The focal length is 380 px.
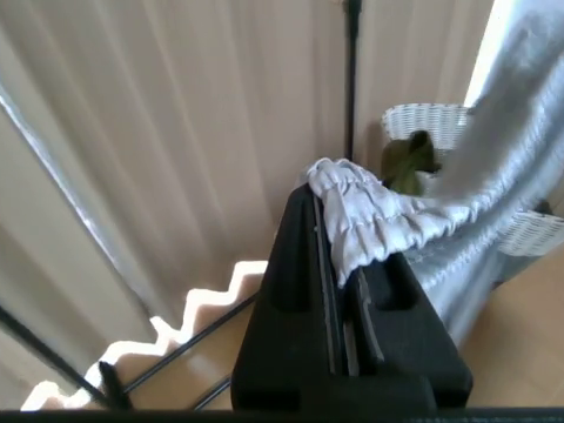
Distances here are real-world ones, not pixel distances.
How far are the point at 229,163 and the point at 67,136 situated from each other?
0.34 m

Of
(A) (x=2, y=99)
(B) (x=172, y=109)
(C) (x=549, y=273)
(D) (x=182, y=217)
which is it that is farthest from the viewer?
(C) (x=549, y=273)

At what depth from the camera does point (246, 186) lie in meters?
0.94

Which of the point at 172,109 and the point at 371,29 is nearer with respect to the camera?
the point at 172,109

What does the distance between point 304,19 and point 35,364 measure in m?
0.97

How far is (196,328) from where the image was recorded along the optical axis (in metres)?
1.09

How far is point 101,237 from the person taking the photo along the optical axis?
2.544 ft

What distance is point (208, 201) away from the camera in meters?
0.92

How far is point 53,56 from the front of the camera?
59.6 centimetres

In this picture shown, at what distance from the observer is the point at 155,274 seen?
0.94m

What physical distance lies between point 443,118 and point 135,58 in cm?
77.2

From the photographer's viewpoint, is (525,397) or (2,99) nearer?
(2,99)

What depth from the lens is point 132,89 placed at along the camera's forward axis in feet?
2.12

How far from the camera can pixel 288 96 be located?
0.90 metres

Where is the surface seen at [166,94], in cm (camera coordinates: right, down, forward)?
(-21.4, -21.6, 71.3)

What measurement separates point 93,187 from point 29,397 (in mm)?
644

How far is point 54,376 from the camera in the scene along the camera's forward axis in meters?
0.93

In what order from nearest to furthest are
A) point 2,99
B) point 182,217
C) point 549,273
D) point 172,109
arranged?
point 2,99
point 172,109
point 182,217
point 549,273

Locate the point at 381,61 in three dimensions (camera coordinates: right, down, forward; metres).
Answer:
(0.260, -0.396, 0.997)

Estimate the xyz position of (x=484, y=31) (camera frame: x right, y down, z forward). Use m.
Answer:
(0.661, -0.590, 1.217)

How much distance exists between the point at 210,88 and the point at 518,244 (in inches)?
28.19

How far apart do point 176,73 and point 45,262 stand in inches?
18.07

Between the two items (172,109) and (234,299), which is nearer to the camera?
(172,109)
